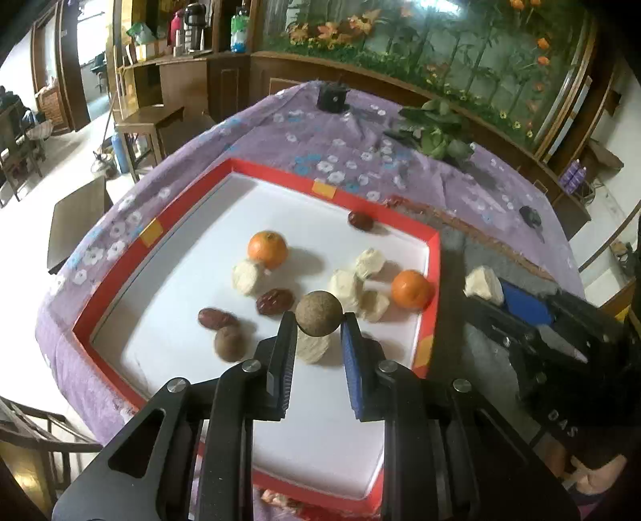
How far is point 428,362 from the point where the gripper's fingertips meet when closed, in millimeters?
92

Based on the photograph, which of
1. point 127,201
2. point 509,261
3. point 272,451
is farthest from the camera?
point 509,261

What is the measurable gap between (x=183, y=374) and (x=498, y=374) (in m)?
0.296

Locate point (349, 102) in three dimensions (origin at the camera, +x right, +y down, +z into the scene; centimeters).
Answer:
(8.0, -39.7, 52.2)

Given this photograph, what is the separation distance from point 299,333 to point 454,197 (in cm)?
34.8

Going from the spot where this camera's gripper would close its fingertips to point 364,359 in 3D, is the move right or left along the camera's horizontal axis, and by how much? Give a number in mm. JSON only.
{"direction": "right", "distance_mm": 17}

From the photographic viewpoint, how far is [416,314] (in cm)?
20.9

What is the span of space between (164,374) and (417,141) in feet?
1.709

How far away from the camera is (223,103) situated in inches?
47.28

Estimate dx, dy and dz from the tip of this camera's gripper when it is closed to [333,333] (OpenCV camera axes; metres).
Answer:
(0.013, 0.021, 0.056)

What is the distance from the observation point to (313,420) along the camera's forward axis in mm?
147

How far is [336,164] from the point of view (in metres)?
0.342

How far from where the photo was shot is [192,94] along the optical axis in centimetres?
109.5

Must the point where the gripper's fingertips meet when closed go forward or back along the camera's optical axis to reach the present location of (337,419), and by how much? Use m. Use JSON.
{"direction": "forward", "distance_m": 0.019}

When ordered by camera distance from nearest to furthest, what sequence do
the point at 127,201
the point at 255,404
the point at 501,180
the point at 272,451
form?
the point at 255,404 → the point at 272,451 → the point at 127,201 → the point at 501,180

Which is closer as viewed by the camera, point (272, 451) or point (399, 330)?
point (272, 451)

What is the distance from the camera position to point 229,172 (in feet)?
0.918

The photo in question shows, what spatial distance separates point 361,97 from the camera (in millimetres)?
570

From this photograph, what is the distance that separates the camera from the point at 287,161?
329mm

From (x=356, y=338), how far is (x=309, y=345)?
0.074 metres

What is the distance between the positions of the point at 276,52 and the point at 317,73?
0.943 ft

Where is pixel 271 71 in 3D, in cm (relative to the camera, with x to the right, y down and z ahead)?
(-26.2, -107.1, 107.3)

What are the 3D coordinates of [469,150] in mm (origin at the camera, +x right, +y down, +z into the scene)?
(277, -203, 356)

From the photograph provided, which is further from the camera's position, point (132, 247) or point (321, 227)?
point (321, 227)

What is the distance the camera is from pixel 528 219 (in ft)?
1.265

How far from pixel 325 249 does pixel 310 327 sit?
5.32 inches

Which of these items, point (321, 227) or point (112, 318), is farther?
point (321, 227)
